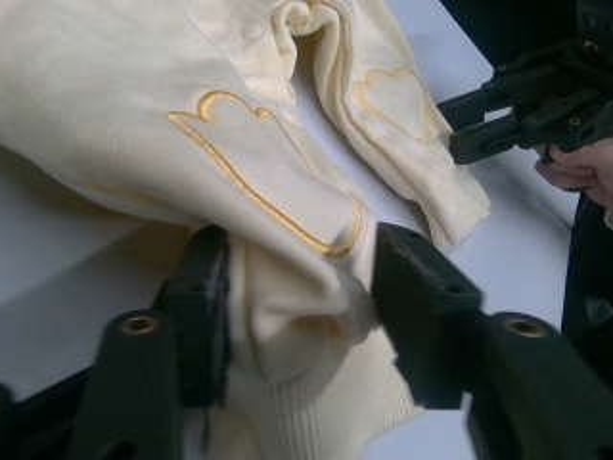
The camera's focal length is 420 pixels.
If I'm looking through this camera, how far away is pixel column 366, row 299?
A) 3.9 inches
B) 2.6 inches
A
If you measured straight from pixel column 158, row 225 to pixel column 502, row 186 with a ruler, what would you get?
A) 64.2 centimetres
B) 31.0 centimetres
B
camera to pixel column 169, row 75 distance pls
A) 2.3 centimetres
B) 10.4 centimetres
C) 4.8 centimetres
B
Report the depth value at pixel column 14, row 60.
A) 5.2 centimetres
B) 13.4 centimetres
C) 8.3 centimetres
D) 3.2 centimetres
C
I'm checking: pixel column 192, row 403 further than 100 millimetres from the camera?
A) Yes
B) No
B
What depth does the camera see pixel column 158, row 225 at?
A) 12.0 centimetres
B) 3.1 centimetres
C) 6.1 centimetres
A
